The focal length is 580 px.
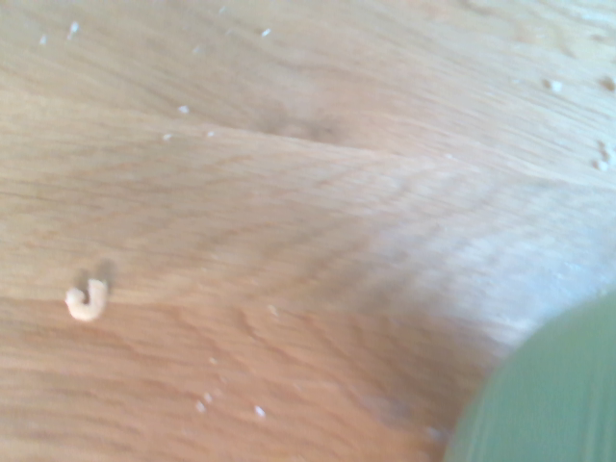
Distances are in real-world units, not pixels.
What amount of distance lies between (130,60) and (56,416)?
0.296 ft

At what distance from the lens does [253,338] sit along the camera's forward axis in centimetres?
15.5

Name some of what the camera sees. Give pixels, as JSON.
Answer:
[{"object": "green bowl", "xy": [549, 395]}]

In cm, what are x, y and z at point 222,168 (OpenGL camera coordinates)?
(-2.3, 1.8, -15.9)

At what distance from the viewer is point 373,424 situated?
0.163 meters

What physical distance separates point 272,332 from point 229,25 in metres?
0.088

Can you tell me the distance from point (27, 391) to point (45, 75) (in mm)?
76

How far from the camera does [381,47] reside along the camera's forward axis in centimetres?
18.7

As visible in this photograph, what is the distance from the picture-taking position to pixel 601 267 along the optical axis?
20.7 centimetres

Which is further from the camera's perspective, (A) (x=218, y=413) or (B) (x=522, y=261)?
(B) (x=522, y=261)

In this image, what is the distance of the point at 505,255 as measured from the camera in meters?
0.192

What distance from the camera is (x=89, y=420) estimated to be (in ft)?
0.448

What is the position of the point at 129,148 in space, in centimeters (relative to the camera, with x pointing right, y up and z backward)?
(-4.6, 2.2, -15.0)

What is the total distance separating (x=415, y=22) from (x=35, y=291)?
5.57 inches

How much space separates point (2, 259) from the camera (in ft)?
0.443

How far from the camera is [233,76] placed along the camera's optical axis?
16.5cm

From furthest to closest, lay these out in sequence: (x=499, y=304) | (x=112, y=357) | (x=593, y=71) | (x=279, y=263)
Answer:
(x=593, y=71)
(x=499, y=304)
(x=279, y=263)
(x=112, y=357)
